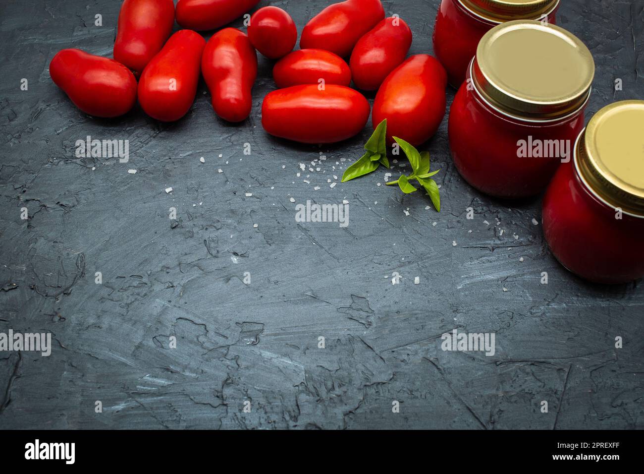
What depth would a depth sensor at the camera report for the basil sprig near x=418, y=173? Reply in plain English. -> Its depth is about 61.6 centimetres.
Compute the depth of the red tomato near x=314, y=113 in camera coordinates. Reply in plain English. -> 62.0 centimetres.
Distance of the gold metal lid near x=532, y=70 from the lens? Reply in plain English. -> I'd say 56.9 centimetres.
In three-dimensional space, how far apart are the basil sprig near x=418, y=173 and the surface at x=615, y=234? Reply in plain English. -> It's about 13.4 centimetres.
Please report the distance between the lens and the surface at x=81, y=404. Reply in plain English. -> Close to 54.7 centimetres.
